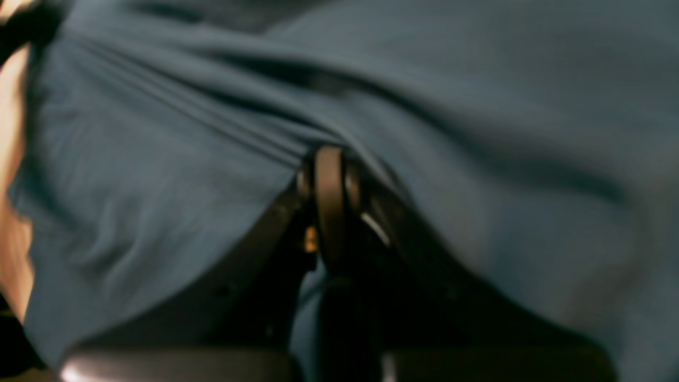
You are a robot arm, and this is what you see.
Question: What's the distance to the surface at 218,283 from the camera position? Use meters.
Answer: 0.060

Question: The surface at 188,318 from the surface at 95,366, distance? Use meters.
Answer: 0.014

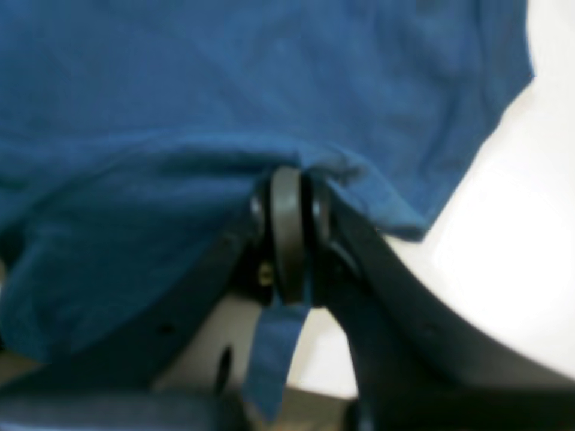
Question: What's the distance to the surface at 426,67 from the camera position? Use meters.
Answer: 0.153

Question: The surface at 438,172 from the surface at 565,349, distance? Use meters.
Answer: 0.131

